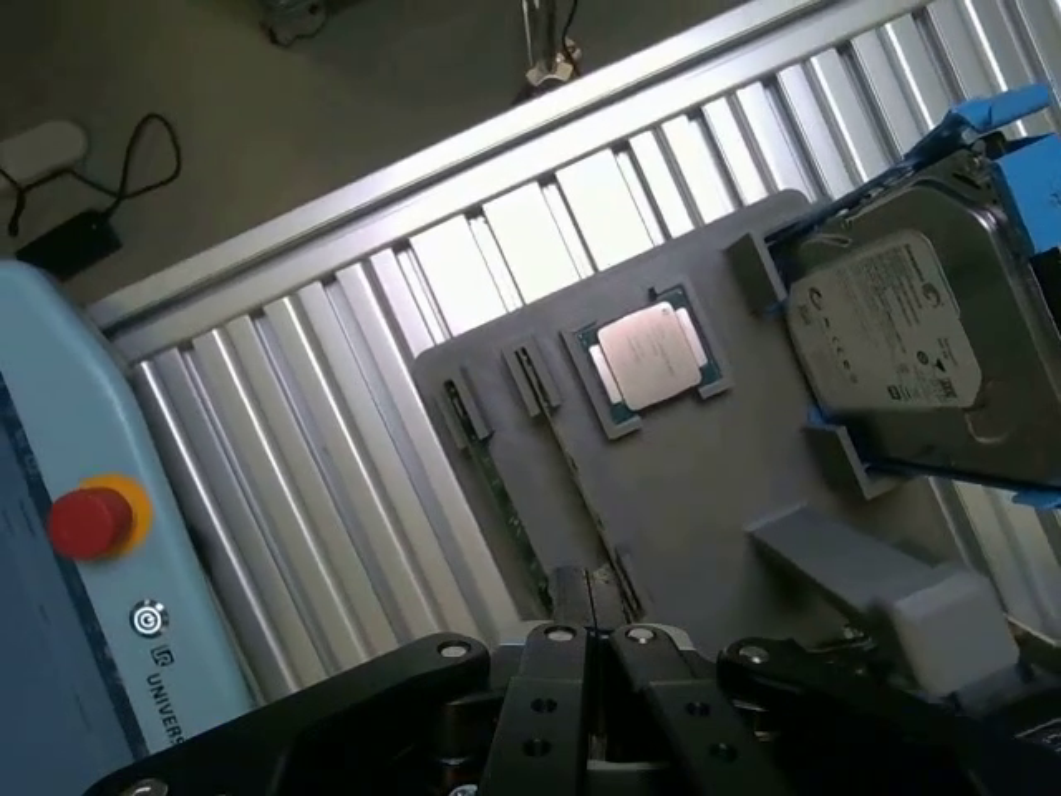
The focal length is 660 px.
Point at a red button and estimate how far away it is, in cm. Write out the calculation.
Pixel: (90, 521)
Edges: (91, 488), (91, 559)
Apparent size = 559 - 488 = 71 px
Physical size ≈ 3.0 cm
Distance from the camera = focal length · physical size / apparent size = 660 · 3.0 / 71 = 27.9 cm
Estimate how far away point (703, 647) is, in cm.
31.6
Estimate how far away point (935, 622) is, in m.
0.178
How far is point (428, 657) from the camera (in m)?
0.102
